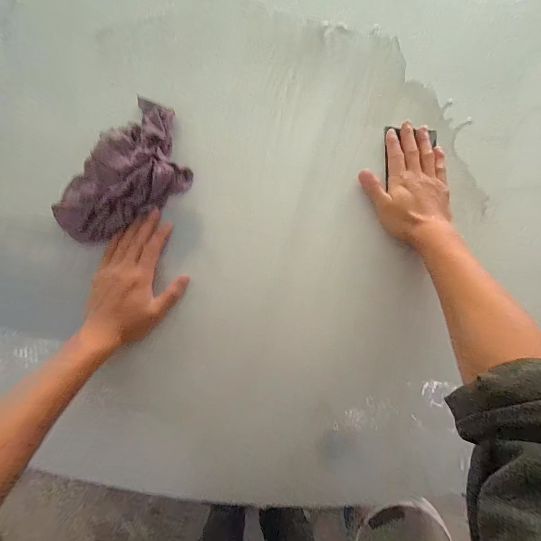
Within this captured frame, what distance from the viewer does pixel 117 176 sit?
0.31 meters

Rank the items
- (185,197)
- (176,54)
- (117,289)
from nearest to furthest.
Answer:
(117,289)
(185,197)
(176,54)

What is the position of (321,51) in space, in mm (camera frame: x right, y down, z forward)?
(77, -334, 386)

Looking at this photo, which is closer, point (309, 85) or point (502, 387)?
point (502, 387)

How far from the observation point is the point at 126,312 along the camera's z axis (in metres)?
0.31

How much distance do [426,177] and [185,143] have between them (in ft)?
1.11

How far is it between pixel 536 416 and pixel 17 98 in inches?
34.37

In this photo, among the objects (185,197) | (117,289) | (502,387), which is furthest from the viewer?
(185,197)

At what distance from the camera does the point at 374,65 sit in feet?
1.27

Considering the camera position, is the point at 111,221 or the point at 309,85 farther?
the point at 309,85

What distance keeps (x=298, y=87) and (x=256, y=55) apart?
0.273 feet

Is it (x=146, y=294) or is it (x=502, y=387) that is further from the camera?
(x=146, y=294)

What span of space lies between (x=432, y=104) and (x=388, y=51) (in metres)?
0.11

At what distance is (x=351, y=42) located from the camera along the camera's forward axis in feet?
1.28

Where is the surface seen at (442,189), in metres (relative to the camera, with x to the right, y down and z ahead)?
(0.232, -0.109, 0.341)

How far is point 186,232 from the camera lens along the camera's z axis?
34.3 cm

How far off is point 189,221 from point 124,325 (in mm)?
154

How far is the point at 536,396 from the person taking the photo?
7.28 inches

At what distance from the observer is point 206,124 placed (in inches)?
14.46

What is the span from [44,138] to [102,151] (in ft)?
1.40

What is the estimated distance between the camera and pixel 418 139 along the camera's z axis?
36.1cm

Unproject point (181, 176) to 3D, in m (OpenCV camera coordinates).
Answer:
(-0.120, -0.128, 0.342)

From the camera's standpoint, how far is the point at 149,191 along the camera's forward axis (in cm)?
32.9
